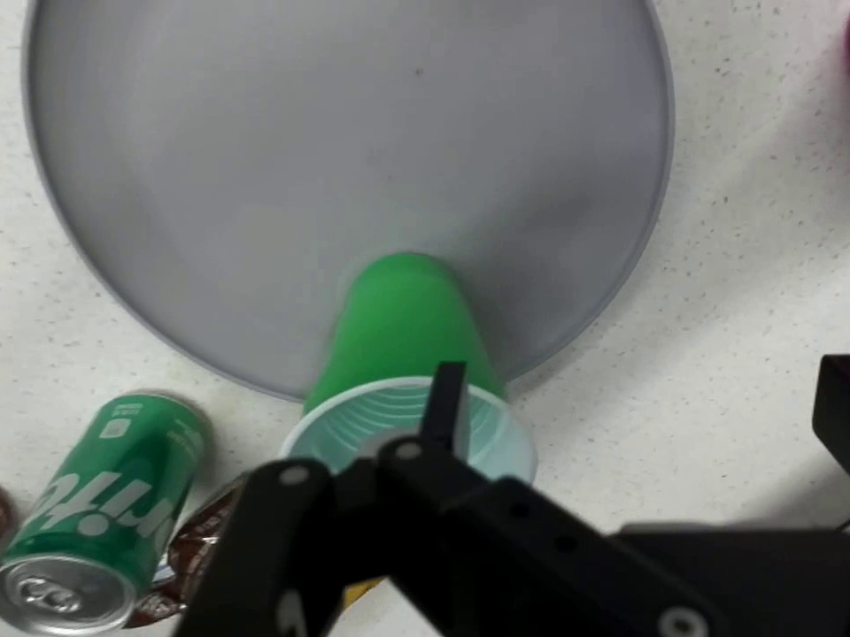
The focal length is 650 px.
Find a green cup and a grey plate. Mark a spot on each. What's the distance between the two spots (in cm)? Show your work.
Green cup: at (406, 326), depth ~ 24.3 cm
Grey plate: at (277, 140), depth ~ 27.8 cm
Gap across the image ~ 10.0 cm
Depth gap = 27.8 - 24.3 = 3.5 cm
Total distance = sqrt(gap across the image**2 + depth gap**2) = sqrt(10.0**2 + 3.5**2) = 10.6 cm
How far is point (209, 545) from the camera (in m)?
0.379
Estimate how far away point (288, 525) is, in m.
0.093
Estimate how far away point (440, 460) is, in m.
0.108
